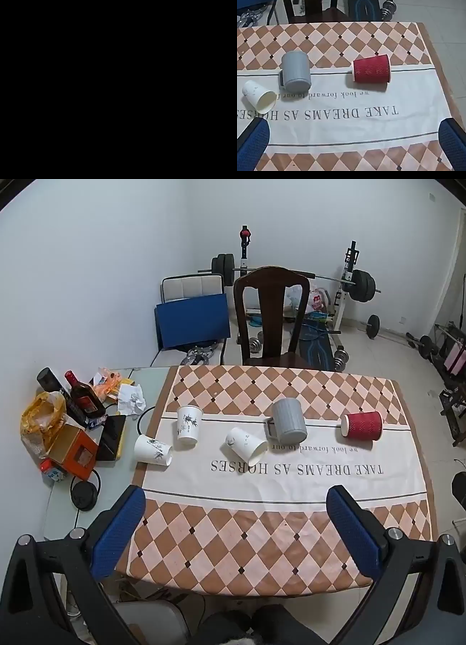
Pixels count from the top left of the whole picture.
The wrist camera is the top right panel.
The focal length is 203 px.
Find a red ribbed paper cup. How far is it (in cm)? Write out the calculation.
Position in the image: (371, 69)
Edges: (352, 68), (390, 68)
Size in the image = 390 − 352 = 38 px
True size ≈ 10.5 cm
Depth = focal length × true size / size in the image = 203 × 10.5 / 38 = 56.1 cm
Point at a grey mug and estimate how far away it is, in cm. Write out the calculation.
Position in the image: (296, 71)
Edges: (293, 50), (296, 94)
Size in the image = √((296 − 293)² + (94 − 50)²) = 44 px
True size ≈ 12.2 cm
Depth = focal length × true size / size in the image = 203 × 12.2 / 44 = 56.3 cm
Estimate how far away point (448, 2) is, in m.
2.26
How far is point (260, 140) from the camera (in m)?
0.10
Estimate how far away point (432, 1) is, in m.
2.22
